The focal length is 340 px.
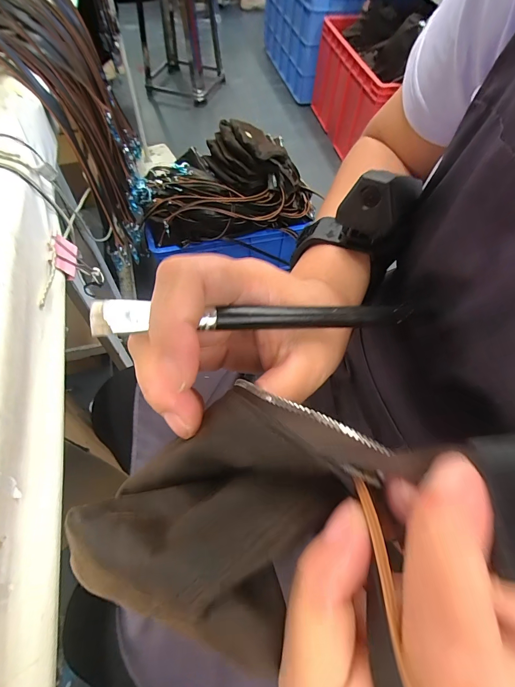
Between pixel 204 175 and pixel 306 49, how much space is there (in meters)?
1.475

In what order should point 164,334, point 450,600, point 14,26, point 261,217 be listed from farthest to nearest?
point 261,217, point 14,26, point 164,334, point 450,600

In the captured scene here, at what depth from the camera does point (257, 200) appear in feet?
3.313

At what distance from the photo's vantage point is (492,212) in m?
0.139

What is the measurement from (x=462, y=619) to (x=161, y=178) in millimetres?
1257

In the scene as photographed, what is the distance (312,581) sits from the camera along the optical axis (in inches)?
3.47

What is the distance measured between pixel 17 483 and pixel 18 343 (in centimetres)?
10.5

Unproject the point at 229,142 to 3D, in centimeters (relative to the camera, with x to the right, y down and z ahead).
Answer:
(-8.4, -60.5, 101.8)

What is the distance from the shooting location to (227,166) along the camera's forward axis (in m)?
1.023

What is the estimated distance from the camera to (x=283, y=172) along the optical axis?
3.336 ft

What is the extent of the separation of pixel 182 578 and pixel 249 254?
1.141m

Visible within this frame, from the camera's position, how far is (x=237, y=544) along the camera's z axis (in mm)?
94

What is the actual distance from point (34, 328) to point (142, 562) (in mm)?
267

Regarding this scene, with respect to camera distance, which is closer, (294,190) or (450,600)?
(450,600)

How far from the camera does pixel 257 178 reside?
1.012 meters

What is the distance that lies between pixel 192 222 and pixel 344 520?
105.7 centimetres

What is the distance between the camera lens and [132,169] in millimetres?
841

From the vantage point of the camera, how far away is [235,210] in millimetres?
993

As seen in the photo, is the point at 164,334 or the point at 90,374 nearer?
the point at 164,334

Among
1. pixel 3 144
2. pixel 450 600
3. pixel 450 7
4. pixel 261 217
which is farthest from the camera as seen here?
pixel 261 217

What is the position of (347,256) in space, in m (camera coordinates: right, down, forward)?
(0.056, -0.054, 0.210)

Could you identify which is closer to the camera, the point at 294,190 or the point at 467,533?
the point at 467,533

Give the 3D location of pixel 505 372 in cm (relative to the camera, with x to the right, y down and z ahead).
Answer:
(9.4, 1.1, 12.8)
